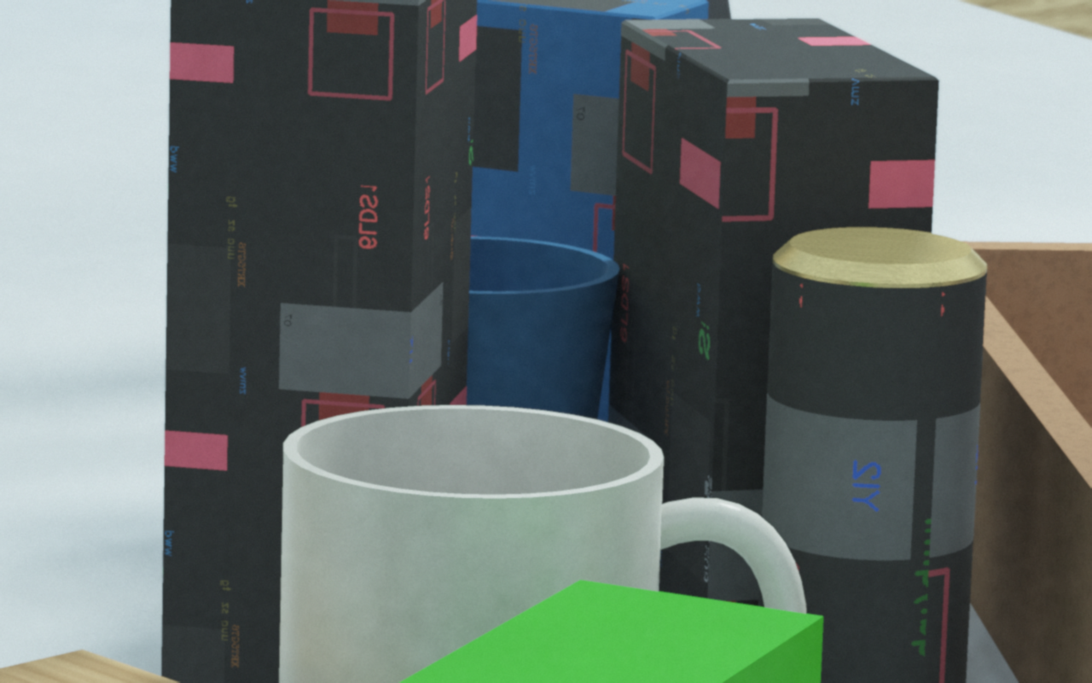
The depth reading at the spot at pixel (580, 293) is 1.30 m.
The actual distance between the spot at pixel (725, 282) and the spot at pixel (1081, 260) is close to 0.29 m.
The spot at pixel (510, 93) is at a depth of 1.40 m.
